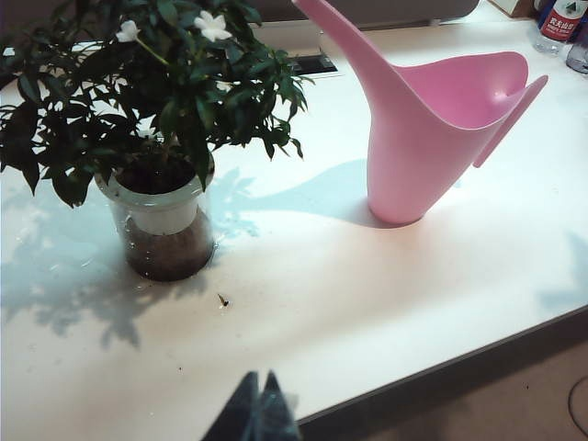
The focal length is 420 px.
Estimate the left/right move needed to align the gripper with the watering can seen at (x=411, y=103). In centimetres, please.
right 10.9
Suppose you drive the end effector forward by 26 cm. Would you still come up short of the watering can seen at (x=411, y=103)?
yep
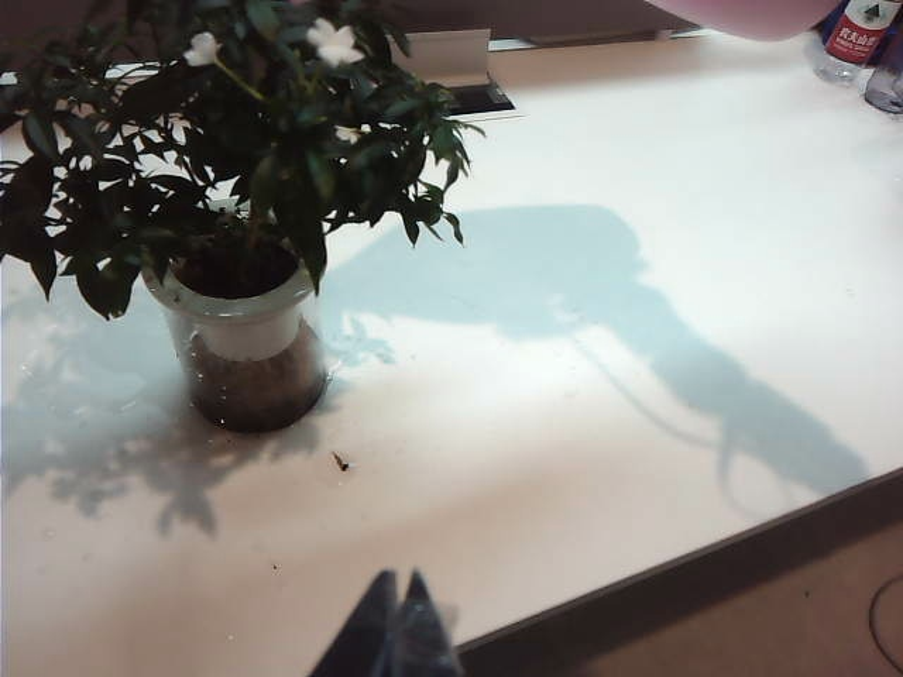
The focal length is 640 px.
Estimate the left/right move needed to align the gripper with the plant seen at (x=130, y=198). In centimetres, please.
left 16.1
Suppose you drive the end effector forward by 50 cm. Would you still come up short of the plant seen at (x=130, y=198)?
nope
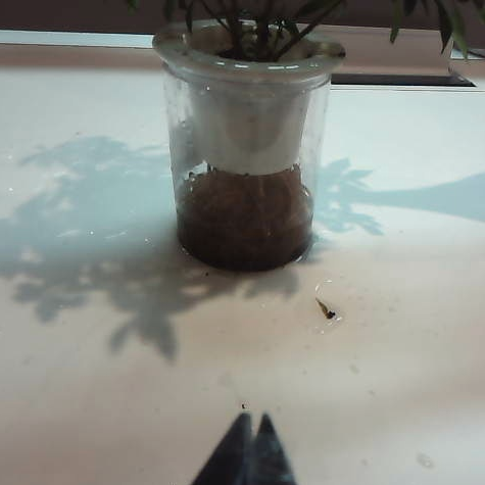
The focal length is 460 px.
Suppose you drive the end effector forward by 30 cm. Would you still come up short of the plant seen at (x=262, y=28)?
nope
